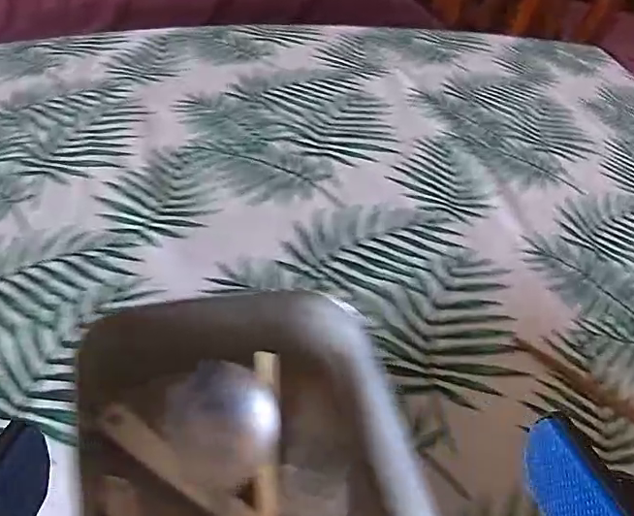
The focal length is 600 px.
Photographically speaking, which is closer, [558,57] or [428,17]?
[558,57]

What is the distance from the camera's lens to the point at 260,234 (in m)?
0.37

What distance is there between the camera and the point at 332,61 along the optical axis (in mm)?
567

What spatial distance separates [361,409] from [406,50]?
0.46 m

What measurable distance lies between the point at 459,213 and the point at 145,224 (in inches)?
8.33

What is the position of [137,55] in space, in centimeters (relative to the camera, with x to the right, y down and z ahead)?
(-17.2, -19.6, 53.5)

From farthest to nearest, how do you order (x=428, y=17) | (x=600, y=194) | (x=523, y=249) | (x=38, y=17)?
(x=428, y=17) > (x=38, y=17) > (x=600, y=194) > (x=523, y=249)

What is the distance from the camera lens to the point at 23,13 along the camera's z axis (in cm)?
88.7

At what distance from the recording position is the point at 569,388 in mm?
306

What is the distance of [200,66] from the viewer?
528 millimetres

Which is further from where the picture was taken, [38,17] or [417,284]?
[38,17]

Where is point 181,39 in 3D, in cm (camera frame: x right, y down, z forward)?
(-13.6, -22.3, 56.8)

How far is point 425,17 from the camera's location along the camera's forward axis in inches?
39.40

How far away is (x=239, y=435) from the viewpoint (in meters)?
0.22

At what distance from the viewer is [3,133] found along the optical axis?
0.42 meters

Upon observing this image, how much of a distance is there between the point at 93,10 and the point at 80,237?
72.8cm

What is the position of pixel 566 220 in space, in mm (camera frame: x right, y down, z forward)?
(187, -28, 419)

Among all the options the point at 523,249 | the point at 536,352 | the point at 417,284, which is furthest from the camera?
the point at 523,249

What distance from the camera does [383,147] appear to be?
455 mm

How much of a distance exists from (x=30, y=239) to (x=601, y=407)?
0.35 metres

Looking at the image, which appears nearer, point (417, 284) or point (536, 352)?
point (536, 352)

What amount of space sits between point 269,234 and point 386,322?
0.310 feet

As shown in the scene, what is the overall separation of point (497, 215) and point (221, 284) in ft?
0.67
